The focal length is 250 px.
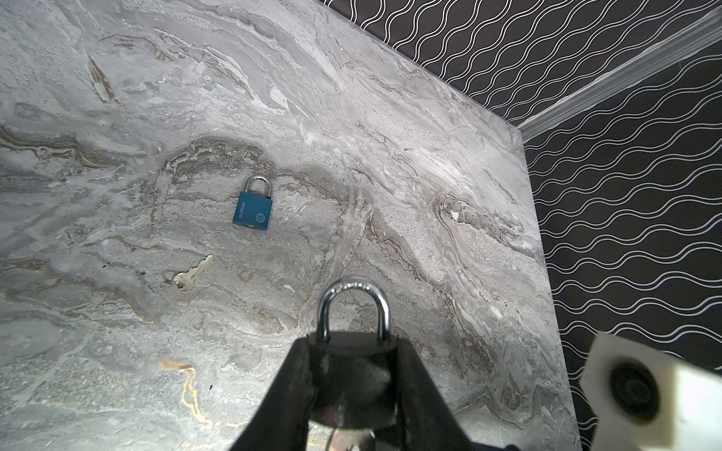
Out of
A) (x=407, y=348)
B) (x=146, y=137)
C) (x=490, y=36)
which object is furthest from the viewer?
(x=490, y=36)

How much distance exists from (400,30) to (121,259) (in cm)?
58.7

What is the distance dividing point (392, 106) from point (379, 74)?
0.07 metres

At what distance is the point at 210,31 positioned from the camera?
13.28 inches

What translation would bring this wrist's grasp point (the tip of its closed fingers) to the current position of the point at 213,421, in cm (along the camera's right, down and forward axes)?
(-12.9, 13.0, 13.8)

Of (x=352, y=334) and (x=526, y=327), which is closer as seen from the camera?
(x=352, y=334)

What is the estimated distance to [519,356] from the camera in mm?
454

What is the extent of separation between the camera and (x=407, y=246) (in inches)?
15.74

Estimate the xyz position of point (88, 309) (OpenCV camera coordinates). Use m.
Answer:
(-0.226, 0.079, 0.214)

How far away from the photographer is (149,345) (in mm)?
226

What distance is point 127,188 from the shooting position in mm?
248

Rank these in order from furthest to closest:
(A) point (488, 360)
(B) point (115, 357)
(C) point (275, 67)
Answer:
1. (A) point (488, 360)
2. (C) point (275, 67)
3. (B) point (115, 357)

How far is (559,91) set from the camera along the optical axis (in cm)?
63.5

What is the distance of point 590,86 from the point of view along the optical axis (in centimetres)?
60.8

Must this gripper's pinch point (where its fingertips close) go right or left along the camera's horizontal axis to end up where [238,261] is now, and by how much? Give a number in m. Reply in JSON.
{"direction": "left", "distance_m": 0.128}

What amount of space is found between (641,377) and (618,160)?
669 mm

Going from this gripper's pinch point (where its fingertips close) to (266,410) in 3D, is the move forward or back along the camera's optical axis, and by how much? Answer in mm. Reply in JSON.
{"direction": "back", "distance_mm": 31}

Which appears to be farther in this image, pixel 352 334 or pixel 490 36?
pixel 490 36

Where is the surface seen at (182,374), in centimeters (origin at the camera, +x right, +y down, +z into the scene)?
(-15.7, 14.0, 23.1)

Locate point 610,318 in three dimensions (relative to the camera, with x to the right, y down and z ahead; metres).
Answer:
(0.511, 0.201, 0.505)

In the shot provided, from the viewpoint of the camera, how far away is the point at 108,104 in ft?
0.85

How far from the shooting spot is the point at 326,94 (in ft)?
1.33

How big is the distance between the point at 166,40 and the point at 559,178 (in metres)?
0.84

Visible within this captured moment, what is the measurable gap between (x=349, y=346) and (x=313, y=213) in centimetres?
26.4

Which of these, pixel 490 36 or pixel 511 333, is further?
pixel 490 36

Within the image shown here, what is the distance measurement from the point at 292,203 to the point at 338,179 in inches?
3.11

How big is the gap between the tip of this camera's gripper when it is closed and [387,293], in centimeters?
27.5
